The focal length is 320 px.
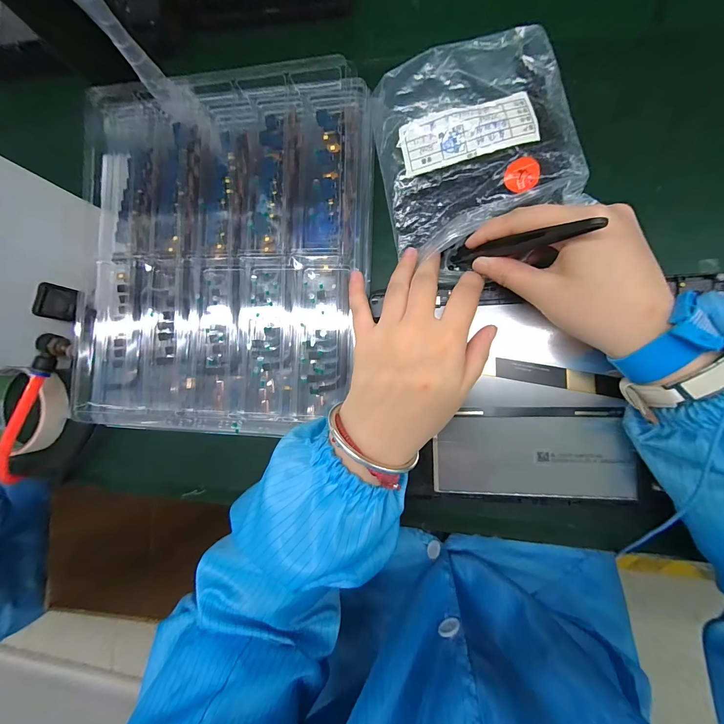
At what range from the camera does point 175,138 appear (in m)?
0.26

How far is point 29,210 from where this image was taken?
0.786 feet

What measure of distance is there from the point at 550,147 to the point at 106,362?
0.38 m

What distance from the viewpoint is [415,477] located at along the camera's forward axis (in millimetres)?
225

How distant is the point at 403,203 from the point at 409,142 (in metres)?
0.04

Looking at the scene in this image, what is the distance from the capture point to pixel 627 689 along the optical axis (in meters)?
0.30

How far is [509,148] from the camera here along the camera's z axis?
9.10 inches

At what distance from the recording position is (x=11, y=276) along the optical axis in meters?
0.24

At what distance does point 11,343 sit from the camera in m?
0.26

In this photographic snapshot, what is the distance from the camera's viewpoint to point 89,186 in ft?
0.86

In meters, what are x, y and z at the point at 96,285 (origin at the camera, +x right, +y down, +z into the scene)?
(-0.217, -0.062, 0.261)

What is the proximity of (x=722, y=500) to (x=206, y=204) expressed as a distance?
37.6 cm

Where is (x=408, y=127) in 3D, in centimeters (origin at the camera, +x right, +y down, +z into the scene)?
(3.4, -17.4, 23.9)

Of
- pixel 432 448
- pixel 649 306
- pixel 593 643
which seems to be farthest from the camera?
pixel 593 643

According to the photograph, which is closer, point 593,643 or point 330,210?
point 330,210

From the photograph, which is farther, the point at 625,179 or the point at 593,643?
the point at 593,643

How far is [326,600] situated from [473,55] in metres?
0.42

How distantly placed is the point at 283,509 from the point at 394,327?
0.423 feet

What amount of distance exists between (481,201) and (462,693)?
0.34 meters

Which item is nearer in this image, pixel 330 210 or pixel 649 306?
pixel 649 306

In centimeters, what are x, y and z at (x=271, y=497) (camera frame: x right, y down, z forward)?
(-5.4, 8.0, 18.9)

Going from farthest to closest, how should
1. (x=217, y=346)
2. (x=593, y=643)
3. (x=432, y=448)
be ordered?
(x=593, y=643) > (x=217, y=346) > (x=432, y=448)

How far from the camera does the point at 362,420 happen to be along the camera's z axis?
0.19 metres
